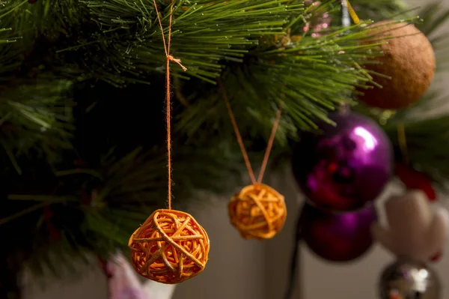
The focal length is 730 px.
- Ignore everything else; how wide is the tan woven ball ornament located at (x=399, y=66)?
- 50 mm
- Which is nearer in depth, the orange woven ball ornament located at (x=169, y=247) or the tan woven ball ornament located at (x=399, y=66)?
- The orange woven ball ornament
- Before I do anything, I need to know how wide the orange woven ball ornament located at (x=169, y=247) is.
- 35 mm
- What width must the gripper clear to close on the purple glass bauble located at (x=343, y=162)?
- 59 mm
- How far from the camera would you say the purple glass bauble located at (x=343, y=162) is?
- 472 mm
